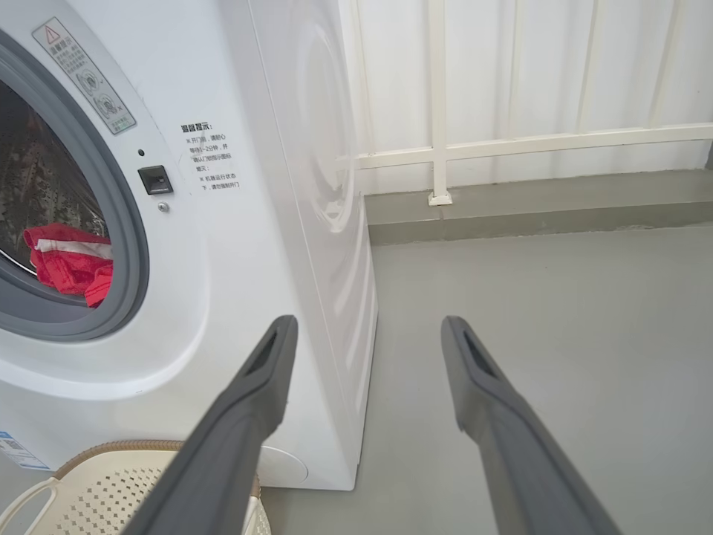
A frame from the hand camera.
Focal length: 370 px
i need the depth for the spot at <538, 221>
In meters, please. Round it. 0.99 meters.
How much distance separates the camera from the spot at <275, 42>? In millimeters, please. 274 millimeters, roughly.
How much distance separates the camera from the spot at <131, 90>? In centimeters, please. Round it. The spot at <131, 90> sits about 25 centimeters away.
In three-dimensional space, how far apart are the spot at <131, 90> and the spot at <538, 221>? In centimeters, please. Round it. 99 centimeters or so.
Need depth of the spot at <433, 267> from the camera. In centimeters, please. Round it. It's roughly 95 centimeters from the lens.
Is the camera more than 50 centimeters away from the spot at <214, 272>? No.
